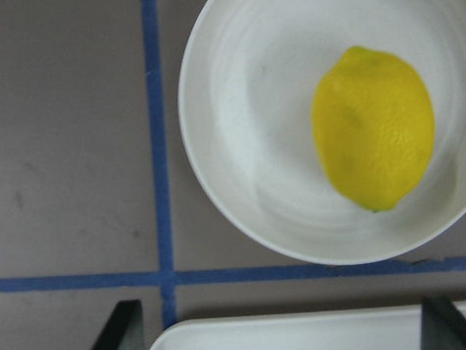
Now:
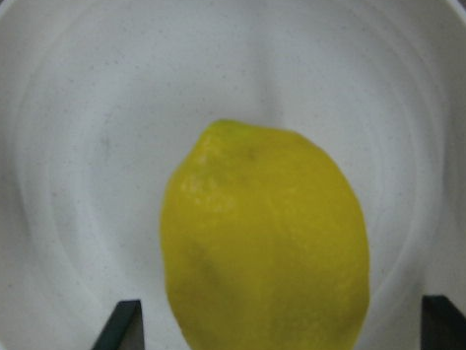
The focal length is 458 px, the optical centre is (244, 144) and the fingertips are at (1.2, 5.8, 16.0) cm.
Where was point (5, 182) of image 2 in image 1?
[203, 90]
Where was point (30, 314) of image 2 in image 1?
[215, 172]
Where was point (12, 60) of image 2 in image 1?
[219, 13]
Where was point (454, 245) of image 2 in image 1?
out of view
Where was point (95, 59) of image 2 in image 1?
[261, 14]
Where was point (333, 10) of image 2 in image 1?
out of view
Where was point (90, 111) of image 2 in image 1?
[255, 47]
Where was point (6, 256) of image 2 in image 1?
[203, 136]
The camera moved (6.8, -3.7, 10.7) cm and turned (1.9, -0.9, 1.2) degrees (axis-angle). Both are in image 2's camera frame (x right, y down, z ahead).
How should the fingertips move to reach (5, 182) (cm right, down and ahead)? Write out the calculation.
In image 1: (203, 90)
Lens distortion: small
Corrected for the turn = (203, 90) rotated by (-1.9, 0.9, -1.2) degrees = (209, 106)
Shift in x = 209 - 5 = 204 px
Pixels from centre = 209 - 244 = -35 px
Depth = (focal length * move right - pixels from centre * move ahead) / shift = (458 * 6.8 - (-35) * 10.7) / 204 = (3114.4 - (-374.5)) / 204 = 3488.9 / 204 = 17.1 cm
Right of the camera = (x - centre x) * depth / focal length = (5 - 244) * 17.1 / 458 = -8.9 cm
Down from the camera = (y - centre y) * depth / focal length = (182 - 144) * 17.1 / 458 = 1.4 cm
From the fingertips = (right, down, depth) - fingertips = (-8.9, 1.4, 17.1) - (1.2, 5.8, 16.0) = (-10.1, -4.4, 1.1) cm
Between the fingers? no
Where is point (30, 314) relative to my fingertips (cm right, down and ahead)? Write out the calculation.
In image 1: (215, 172)
Lens distortion: small
Corrected for the turn = (215, 172) rotated by (-1.9, 0.9, -1.2) degrees = (223, 188)
Shift in x = 223 - 30 = 193 px
Pixels from centre = 223 - 244 = -21 px
Depth = (focal length * move right - pixels from centre * move ahead) / shift = (458 * 6.8 - (-21) * 10.7) / 193 = (3114.4 - (-224.7)) / 193 = 3339.1 / 193 = 17.3 cm
Right of the camera = (x - centre x) * depth / focal length = (30 - 244) * 17.3 / 458 = -8.1 cm
Down from the camera = (y - centre y) * depth / focal length = (314 - 144) * 17.3 / 458 = 6.4 cm
From the fingertips = (right, down, depth) - fingertips = (-8.1, 6.4, 17.3) - (1.2, 5.8, 16.0) = (-9.3, 0.6, 1.3) cm
Between the fingers? no
